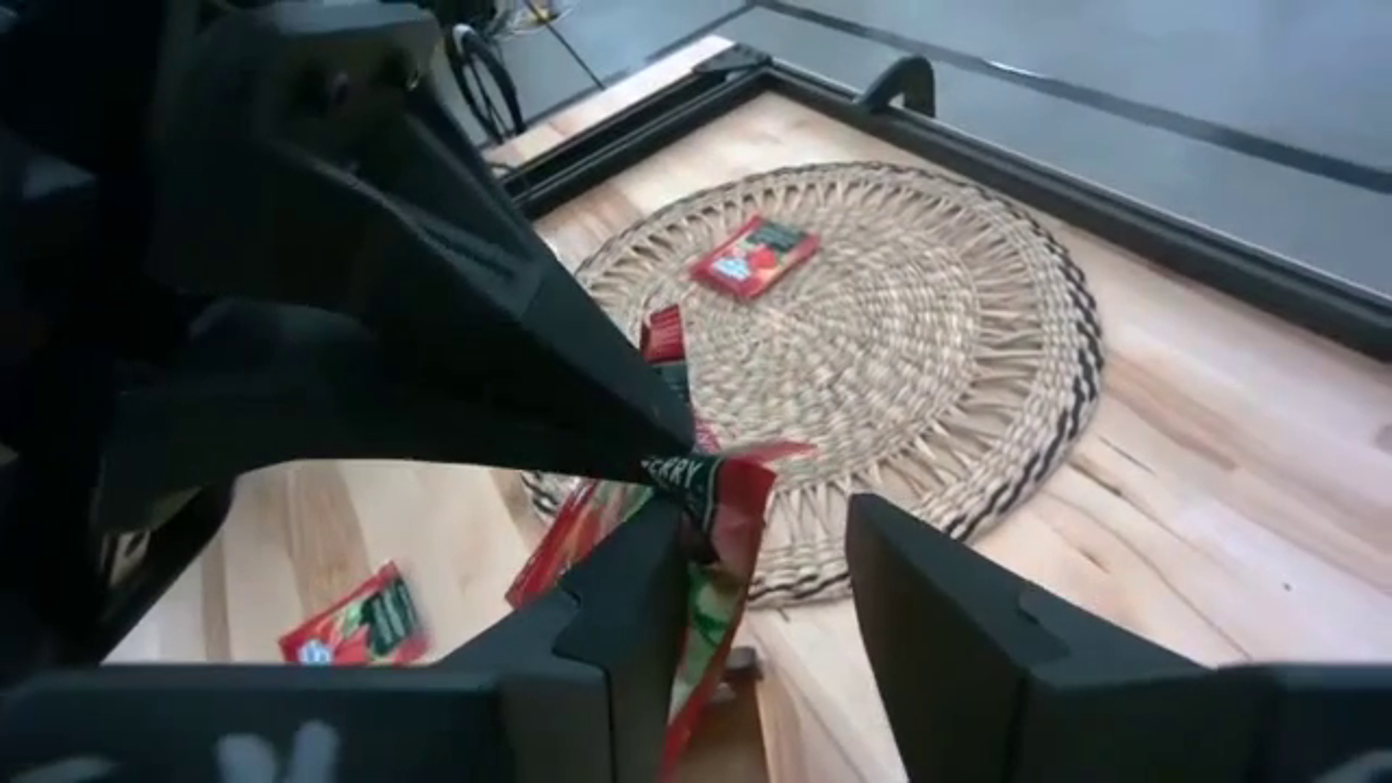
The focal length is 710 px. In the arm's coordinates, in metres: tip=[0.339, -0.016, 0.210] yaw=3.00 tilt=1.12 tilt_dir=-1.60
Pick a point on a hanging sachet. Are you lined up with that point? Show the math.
Hanging sachet: pixel (707, 577)
Going straight down, the gripper lands: below the picture
Error right in the picture ~ -0.007 m
Error up in the picture ~ -0.013 m (measured in the arm's xy plane; from this camera angle, the point appears above the landing spot)
Picture right, in the arm's axes = (cos(yaw), sin(yaw)) = (cos(3.00), sin(3.00)) = (-0.990, 0.141)
Picture up, in the arm's axes = (-sin(yaw), cos(yaw)) = (-0.141, -0.990)
Move = error right * picture right + error up * picture up = -0.007 * (-0.990, 0.141) + (-0.013) * (-0.141, -0.990) = (0.009, 0.012) m
New position = tip + move = (0.339, -0.016) + (0.009, 0.012) = (0.348, -0.004) m
Length of the move = sqrt(0.009**2 + 0.012**2) = 0.015 m
Lined up (within 0.02 m)? 0.015 < 0.02, so yes
